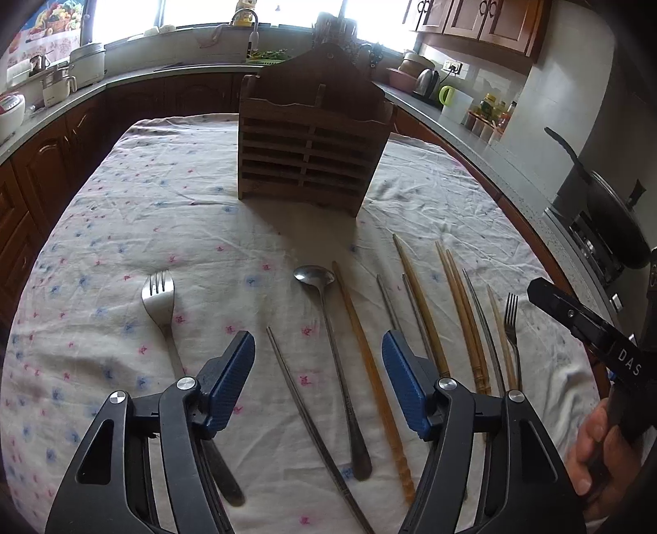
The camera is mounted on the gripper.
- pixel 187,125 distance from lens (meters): 0.39
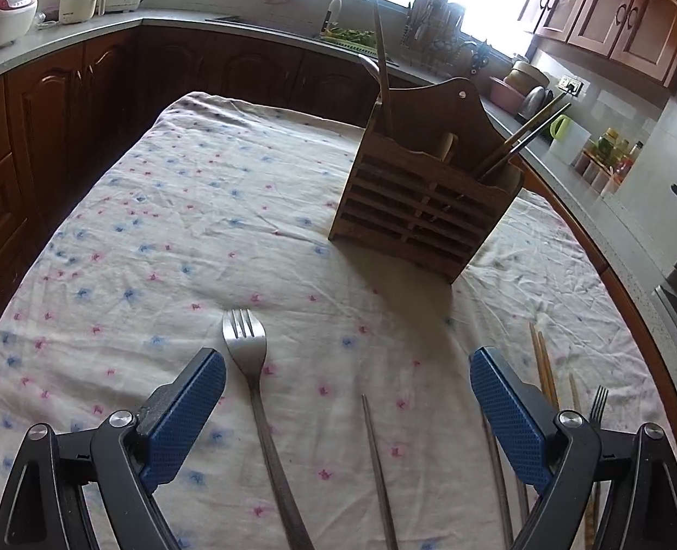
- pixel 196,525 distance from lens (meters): 0.13
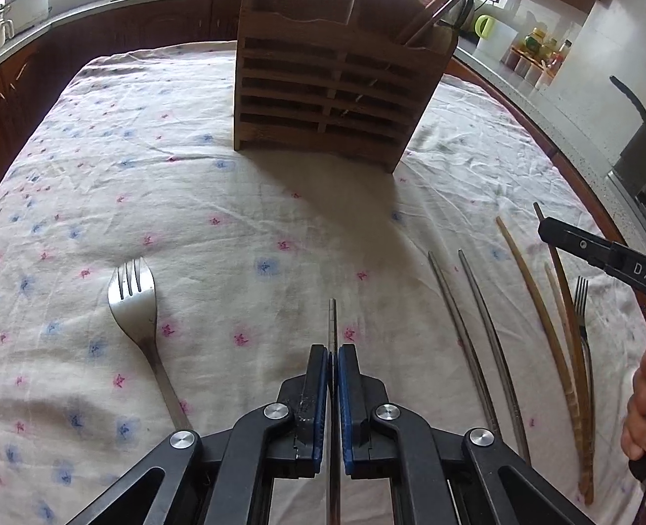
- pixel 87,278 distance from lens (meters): 0.14
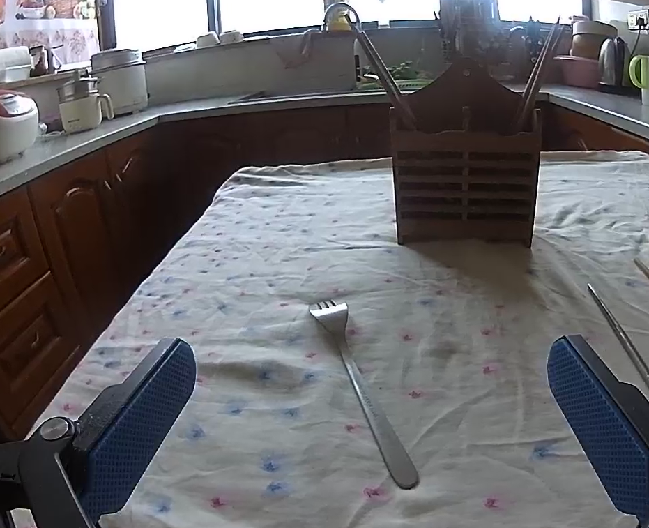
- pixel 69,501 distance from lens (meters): 0.05
